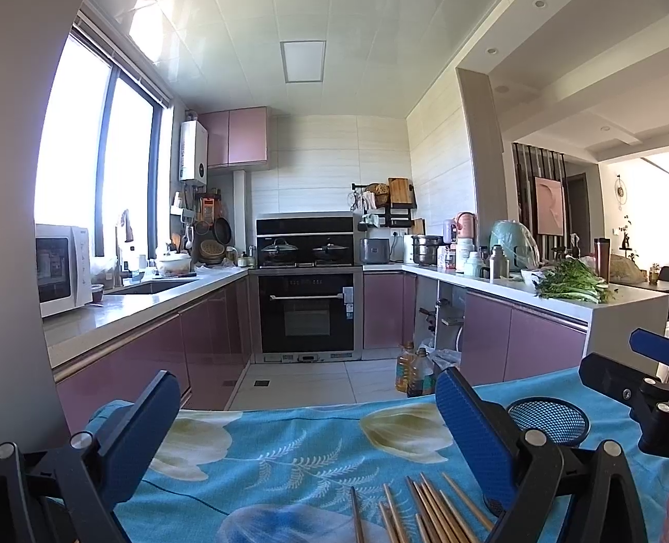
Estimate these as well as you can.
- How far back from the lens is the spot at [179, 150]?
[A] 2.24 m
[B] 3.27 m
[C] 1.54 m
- [A] 2.24 m
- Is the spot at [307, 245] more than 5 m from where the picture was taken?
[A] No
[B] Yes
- [A] No
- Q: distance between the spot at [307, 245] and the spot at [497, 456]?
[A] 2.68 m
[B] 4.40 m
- [A] 2.68 m
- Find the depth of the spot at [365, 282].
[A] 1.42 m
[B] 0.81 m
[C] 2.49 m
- [C] 2.49 m
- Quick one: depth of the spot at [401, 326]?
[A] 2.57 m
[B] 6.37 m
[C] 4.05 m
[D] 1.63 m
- [A] 2.57 m
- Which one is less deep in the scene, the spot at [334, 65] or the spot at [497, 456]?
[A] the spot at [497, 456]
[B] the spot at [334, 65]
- [A] the spot at [497, 456]
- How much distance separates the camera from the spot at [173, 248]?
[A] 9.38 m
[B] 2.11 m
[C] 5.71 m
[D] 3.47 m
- [B] 2.11 m
